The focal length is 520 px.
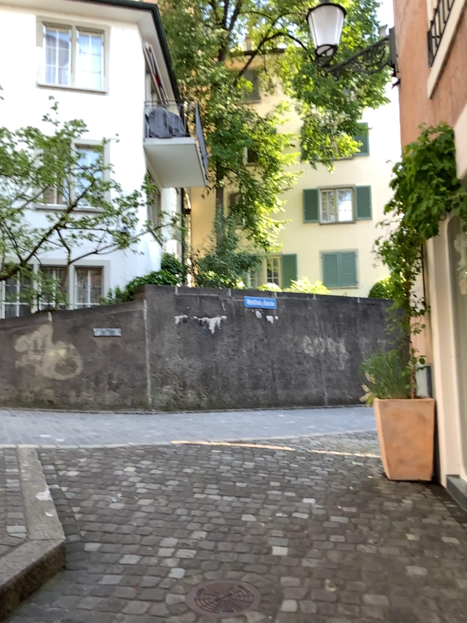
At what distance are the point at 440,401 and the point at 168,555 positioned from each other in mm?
2340

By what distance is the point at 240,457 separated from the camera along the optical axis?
436cm

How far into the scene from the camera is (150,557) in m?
2.48

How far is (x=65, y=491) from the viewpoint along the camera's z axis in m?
3.38

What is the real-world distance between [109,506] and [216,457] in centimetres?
132

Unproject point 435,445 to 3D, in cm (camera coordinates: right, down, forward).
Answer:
(156, 105, 402)

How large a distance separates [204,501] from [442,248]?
2417 millimetres

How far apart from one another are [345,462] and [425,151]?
2572 mm

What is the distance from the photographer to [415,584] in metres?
2.19

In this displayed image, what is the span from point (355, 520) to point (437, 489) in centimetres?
112

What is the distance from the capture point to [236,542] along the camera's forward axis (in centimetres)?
263

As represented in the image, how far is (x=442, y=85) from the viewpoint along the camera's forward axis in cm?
325

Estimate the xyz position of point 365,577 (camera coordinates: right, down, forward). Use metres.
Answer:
(0.57, 1.16, 2.26)

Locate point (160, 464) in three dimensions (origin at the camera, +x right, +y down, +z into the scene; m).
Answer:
(-0.57, 1.20, 4.02)

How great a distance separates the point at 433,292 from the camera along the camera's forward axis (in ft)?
12.9

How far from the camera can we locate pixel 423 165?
325 centimetres

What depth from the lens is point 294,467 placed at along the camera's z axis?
162 inches
